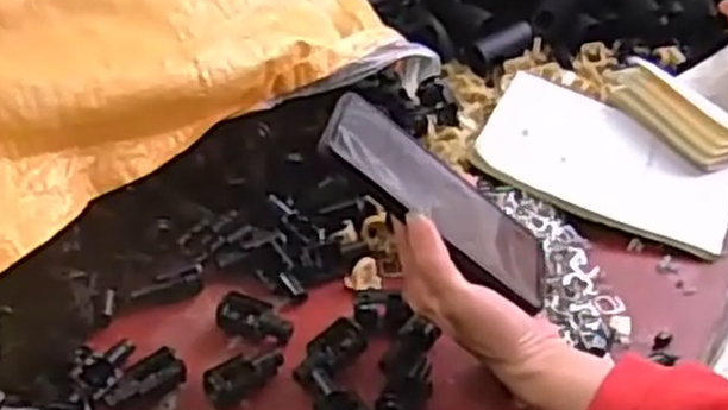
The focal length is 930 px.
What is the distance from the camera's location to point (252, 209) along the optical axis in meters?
0.726

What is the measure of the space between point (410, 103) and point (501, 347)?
0.910 feet

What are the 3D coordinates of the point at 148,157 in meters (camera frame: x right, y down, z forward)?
(-0.155, -0.034, 0.664)

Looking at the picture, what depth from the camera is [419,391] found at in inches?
23.13

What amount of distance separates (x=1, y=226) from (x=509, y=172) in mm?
378

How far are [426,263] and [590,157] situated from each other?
0.957 ft

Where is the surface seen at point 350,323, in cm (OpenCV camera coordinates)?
(-1.0, 8.0, 62.6)

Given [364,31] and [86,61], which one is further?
[364,31]

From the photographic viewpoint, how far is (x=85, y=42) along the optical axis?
64.6 cm

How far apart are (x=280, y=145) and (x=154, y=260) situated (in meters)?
0.134

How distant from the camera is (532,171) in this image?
739 mm

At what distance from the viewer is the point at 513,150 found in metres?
0.752

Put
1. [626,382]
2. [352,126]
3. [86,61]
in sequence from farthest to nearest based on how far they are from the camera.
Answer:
1. [86,61]
2. [352,126]
3. [626,382]

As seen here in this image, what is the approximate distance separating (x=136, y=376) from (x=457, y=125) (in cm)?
33.5

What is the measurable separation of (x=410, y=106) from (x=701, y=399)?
1.123 ft

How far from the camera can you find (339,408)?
22.27 inches

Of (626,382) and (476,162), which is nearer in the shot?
(626,382)

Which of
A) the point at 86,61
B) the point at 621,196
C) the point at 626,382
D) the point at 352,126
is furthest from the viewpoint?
the point at 621,196

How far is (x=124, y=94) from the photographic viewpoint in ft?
2.081

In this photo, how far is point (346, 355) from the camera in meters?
0.611

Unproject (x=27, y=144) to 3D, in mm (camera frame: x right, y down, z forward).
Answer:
(-222, -40, 608)

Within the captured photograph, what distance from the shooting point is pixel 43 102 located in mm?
603

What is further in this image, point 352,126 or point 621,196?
point 621,196
